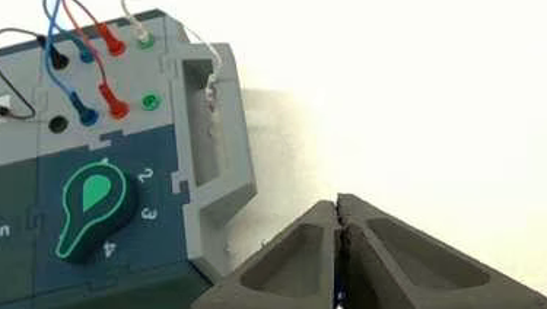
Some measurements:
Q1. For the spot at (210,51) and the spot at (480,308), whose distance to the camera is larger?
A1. The spot at (210,51)

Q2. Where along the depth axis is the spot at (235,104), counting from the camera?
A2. Around 43.3 cm

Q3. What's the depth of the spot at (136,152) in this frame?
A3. Around 42.7 cm

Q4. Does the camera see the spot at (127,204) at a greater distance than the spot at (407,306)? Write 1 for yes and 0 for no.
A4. 1

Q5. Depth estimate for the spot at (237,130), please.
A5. Around 42.3 cm

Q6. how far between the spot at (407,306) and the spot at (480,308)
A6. Around 1.0 cm

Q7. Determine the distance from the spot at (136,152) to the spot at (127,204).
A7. Around 4.4 cm

